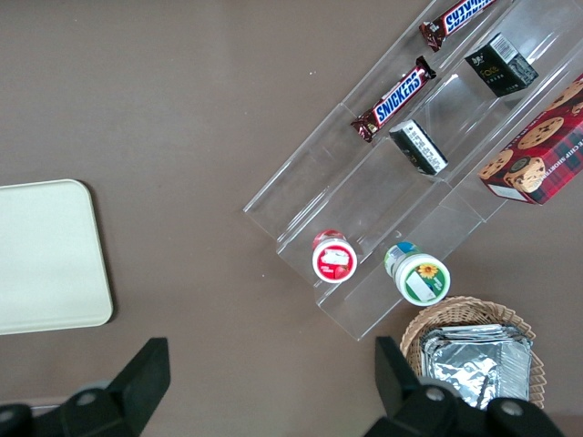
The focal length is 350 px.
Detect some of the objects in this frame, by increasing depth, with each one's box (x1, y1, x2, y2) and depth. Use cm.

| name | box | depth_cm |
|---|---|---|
| red cookie box | [478, 75, 583, 204] | 35.0 |
| white green container | [384, 242, 451, 307] | 37.1 |
| small black box | [465, 34, 538, 97] | 42.3 |
| white red container | [312, 229, 358, 283] | 43.5 |
| chocolate bar | [389, 120, 447, 176] | 43.6 |
| chocolate bar | [419, 0, 496, 52] | 50.4 |
| clear plastic organizer | [244, 0, 583, 339] | 50.5 |
| chocolate bar | [351, 56, 436, 142] | 53.0 |
| silver foil package | [421, 325, 532, 410] | 57.3 |
| wicker basket | [400, 297, 547, 409] | 58.0 |
| white plastic tray | [0, 179, 113, 334] | 62.4 |

